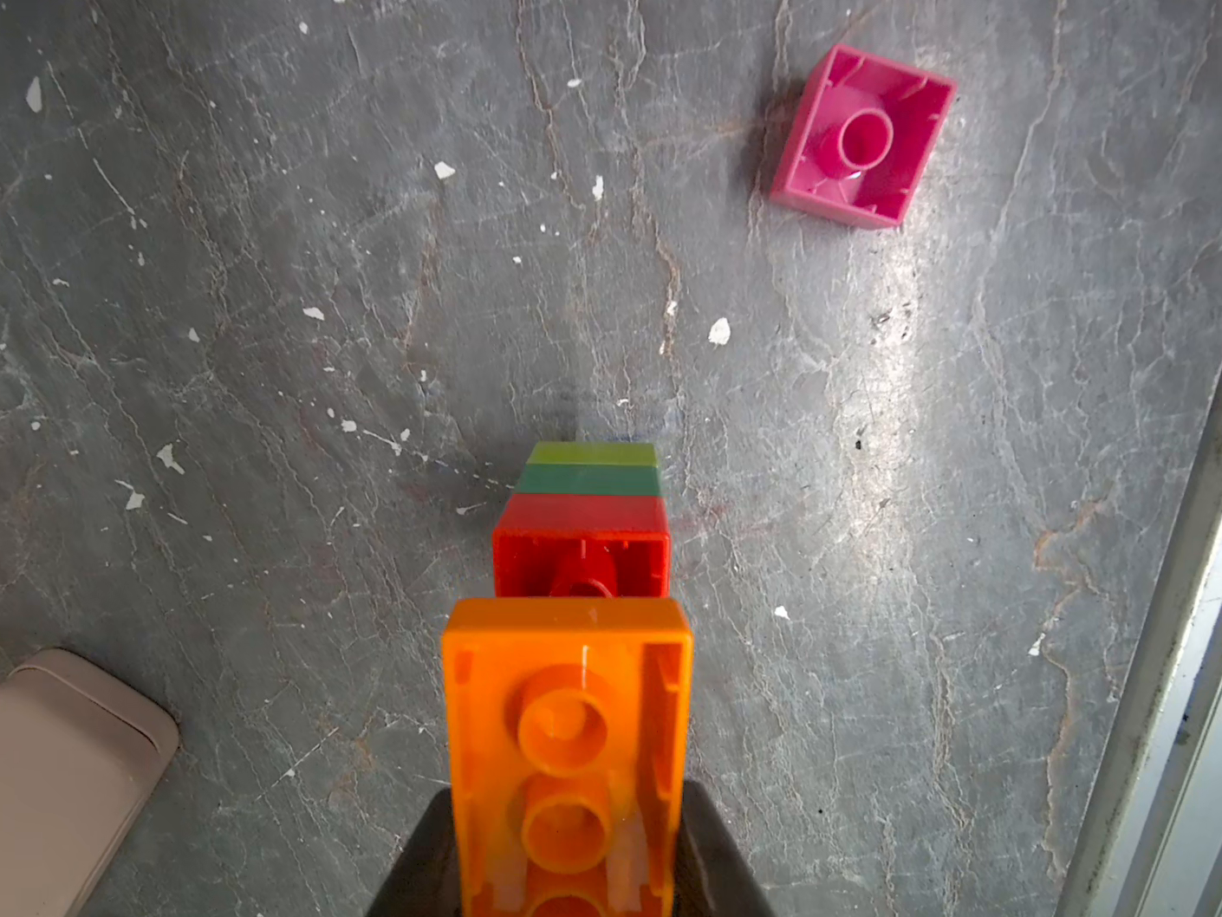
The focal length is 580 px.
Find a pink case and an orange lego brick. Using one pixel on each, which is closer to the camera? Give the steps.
Pink case: at (69, 745), depth: about 22.6 cm
Orange lego brick: at (566, 677), depth: about 7.6 cm
Compare the depths: 7.6 < 22.6
Answer: orange lego brick
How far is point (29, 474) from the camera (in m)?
0.22
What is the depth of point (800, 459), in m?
0.19
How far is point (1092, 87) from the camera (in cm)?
15.5
